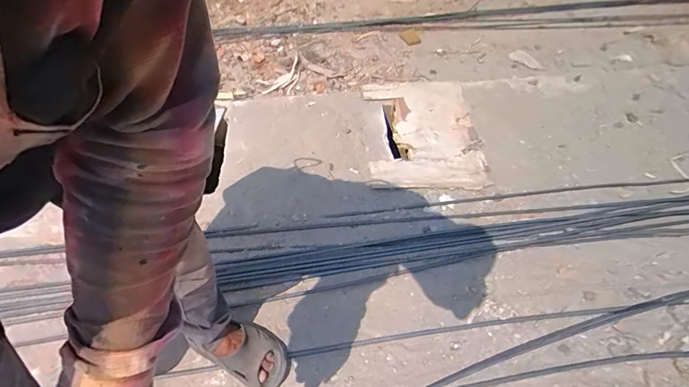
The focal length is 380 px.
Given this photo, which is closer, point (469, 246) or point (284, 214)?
point (469, 246)

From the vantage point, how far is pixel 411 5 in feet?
5.681

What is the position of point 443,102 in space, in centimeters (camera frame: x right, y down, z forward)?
(33.6, -31.0, 130.6)

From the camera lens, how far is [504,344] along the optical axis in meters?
0.839

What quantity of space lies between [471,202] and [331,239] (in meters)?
0.401

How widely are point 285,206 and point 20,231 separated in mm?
720

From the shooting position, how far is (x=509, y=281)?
92.6 cm

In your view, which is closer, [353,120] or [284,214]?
[284,214]

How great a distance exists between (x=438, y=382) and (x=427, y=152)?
0.663 metres

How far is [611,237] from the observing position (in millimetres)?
954

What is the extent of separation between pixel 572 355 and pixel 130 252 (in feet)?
2.868

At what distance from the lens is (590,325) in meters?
0.835

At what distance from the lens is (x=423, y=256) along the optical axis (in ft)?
3.210

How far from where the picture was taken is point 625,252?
928 mm

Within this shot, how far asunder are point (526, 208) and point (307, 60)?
976 mm

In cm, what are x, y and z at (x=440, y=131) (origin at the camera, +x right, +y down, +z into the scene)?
(31.3, -20.3, 125.0)

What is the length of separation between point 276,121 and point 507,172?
0.766 metres

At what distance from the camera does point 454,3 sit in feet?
5.752

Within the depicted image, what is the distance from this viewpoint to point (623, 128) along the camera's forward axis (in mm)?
1106

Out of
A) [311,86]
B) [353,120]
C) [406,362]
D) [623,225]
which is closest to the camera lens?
[406,362]

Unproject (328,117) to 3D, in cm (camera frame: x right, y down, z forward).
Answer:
(-5.3, -26.1, 131.7)

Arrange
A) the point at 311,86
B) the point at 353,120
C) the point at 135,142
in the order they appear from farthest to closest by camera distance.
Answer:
the point at 311,86 → the point at 353,120 → the point at 135,142
